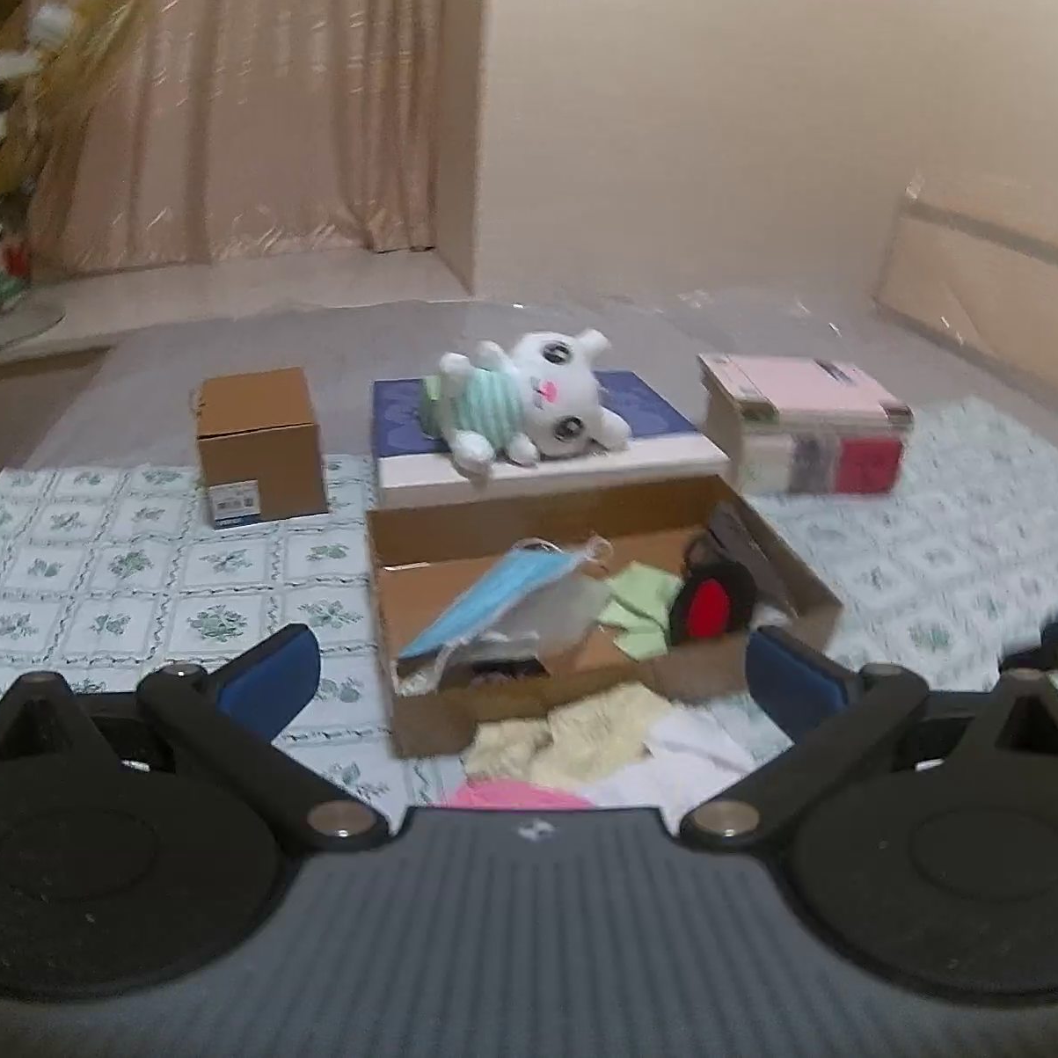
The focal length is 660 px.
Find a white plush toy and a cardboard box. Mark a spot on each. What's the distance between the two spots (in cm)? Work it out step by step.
White plush toy: at (531, 400), depth: about 61.2 cm
Cardboard box: at (413, 472), depth: about 61.2 cm
Gap across the image: about 13.0 cm
Depth gap = 61.2 - 61.2 = 0.0 cm
Total distance = sqrt(gap across the image^2 + depth gap^2) = sqrt(13.0^2 + 0.0^2) = 13.0 cm
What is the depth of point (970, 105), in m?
1.32
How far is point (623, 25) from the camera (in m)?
1.22
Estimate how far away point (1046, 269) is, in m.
1.17
